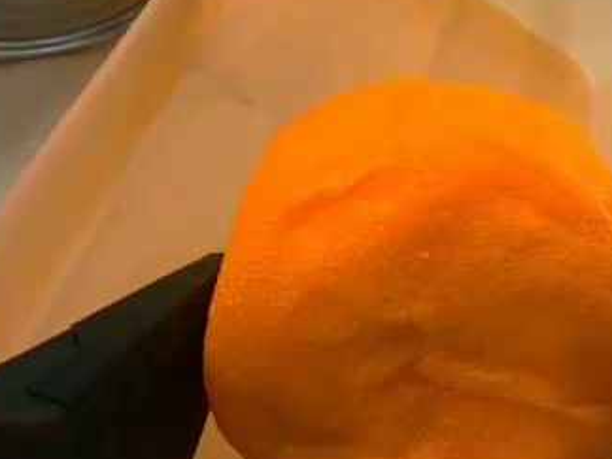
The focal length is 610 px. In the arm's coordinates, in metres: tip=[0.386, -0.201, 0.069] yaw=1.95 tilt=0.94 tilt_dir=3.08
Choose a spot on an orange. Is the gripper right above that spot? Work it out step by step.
Orange: pixel (435, 297)
Going straight down, the gripper lands at: (429, 274)
Error right in the picture: about -0.017 m
Error up in the picture: about -0.012 m
Picture right, in the arm's axes = (cos(yaw), sin(yaw)) = (cos(1.95), sin(1.95)) = (-0.370, 0.929)
Picture up, in the arm's axes = (-sin(yaw), cos(yaw)) = (-0.929, -0.370)
Move = error right * picture right + error up * picture up = -0.017 * (-0.370, 0.929) + (-0.012) * (-0.929, -0.370) = (0.017, -0.011) m
New position = tip + move = (0.386, -0.201) + (0.017, -0.011) = (0.403, -0.212) m
Distance to move = sqrt(0.017^2 + (-0.011)^2) = 0.02025 m
Lined up (within 0.02 m)? 0.02025 >= 0.02, so no
